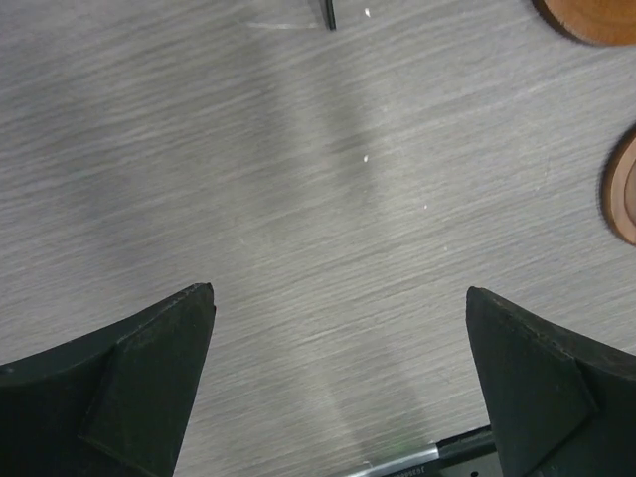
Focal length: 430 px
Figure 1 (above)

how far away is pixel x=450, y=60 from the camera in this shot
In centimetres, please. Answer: 22.1
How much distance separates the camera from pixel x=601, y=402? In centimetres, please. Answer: 6.7
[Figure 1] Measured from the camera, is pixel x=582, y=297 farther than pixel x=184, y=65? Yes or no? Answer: yes
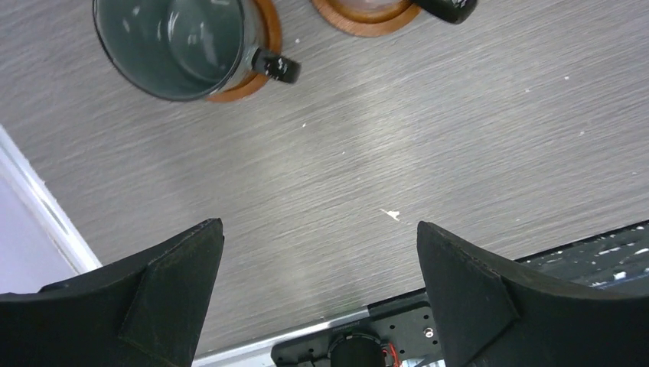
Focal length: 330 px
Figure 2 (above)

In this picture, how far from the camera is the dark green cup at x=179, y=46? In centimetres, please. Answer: 27.1
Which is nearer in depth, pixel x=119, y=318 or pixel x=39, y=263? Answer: pixel x=119, y=318
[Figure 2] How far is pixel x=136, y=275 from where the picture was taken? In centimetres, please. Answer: 8.3
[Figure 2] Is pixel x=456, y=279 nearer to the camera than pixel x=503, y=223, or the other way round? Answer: pixel x=456, y=279
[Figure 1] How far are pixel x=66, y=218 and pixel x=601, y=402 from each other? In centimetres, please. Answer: 26.2
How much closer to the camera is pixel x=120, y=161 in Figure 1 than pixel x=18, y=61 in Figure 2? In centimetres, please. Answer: 5.6
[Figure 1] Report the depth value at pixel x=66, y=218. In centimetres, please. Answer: 24.7
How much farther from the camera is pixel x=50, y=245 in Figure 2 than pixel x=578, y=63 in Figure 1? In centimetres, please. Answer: 13.6
